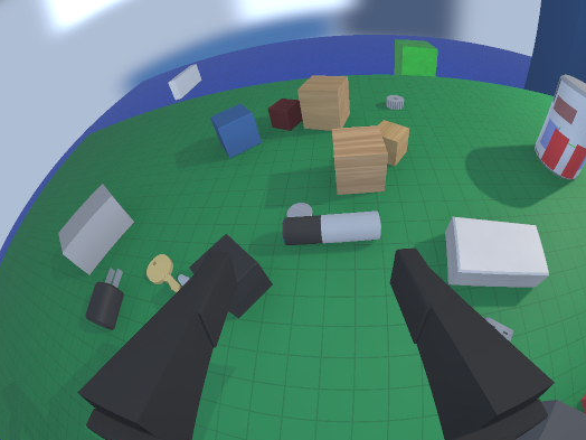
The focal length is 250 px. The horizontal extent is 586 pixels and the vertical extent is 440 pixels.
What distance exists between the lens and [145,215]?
0.252 meters

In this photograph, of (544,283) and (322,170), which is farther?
(322,170)

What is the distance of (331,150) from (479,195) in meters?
0.158

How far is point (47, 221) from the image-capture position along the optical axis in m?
0.318

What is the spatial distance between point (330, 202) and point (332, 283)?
7.5 centimetres

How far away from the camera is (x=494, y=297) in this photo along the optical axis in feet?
0.418

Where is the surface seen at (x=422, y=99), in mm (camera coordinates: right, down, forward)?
(188, -179, 302)

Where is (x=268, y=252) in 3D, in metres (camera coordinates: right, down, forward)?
(-0.019, 0.025, 0.192)

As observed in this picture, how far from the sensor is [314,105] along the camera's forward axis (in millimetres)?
261

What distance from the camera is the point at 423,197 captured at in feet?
0.637

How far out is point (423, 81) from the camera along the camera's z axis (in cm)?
34.3

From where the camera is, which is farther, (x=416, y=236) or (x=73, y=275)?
(x=73, y=275)

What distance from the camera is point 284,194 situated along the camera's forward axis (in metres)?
0.228

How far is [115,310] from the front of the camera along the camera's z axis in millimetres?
172

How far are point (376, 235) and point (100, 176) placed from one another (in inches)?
17.93

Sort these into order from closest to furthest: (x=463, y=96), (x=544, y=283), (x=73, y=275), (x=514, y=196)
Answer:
(x=544, y=283), (x=514, y=196), (x=73, y=275), (x=463, y=96)

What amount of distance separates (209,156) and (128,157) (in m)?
0.199
